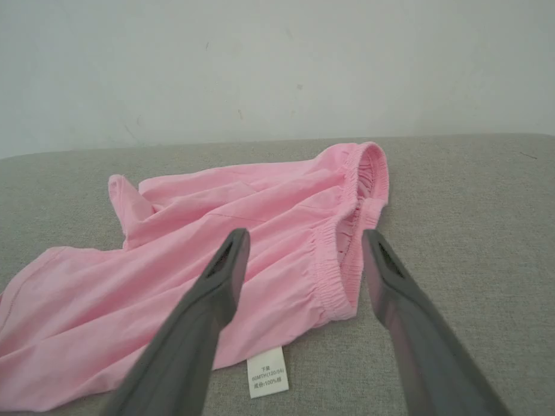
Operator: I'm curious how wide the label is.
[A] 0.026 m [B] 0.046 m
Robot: [A] 0.026 m
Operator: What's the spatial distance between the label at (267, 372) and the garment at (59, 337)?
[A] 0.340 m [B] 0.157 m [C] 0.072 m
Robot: [B] 0.157 m
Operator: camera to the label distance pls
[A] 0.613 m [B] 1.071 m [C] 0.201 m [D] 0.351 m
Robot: [C] 0.201 m
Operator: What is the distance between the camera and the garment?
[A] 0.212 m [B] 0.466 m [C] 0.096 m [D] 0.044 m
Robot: [A] 0.212 m
